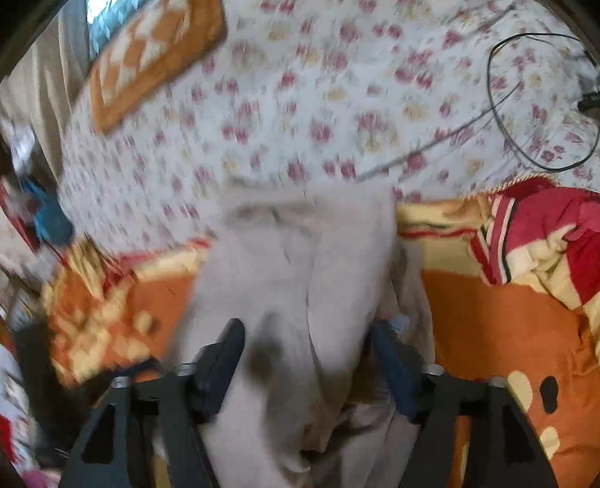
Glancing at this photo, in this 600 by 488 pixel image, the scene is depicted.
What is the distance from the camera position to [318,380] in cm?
11.0

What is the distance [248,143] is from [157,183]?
0.689 ft

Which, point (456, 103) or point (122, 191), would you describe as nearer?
point (456, 103)

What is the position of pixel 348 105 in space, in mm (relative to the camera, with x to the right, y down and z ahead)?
(58, -173, 256)

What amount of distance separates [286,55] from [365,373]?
1.240ft

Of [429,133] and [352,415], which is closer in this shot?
[352,415]

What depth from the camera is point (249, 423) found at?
3.97 inches

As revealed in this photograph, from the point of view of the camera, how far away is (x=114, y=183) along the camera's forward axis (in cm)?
43.6

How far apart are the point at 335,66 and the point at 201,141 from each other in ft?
0.76

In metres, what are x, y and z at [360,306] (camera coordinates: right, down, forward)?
(0.031, 0.032, 0.118)

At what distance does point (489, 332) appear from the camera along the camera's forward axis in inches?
5.57

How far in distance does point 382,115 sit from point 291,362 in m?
0.27

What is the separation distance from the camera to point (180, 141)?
0.35m

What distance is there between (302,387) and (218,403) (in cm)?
5.6

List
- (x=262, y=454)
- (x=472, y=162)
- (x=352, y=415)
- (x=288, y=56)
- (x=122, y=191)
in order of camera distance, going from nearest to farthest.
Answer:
1. (x=262, y=454)
2. (x=352, y=415)
3. (x=472, y=162)
4. (x=288, y=56)
5. (x=122, y=191)

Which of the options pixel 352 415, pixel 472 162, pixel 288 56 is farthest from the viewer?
pixel 288 56

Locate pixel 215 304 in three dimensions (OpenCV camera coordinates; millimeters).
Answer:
(-66, 46, 172)

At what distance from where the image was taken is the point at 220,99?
311mm

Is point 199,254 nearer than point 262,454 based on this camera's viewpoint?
No

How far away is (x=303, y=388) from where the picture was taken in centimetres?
10.9

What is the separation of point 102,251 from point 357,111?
0.73 metres

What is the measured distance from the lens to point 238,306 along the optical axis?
15.9 cm

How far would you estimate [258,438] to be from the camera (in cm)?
9.4
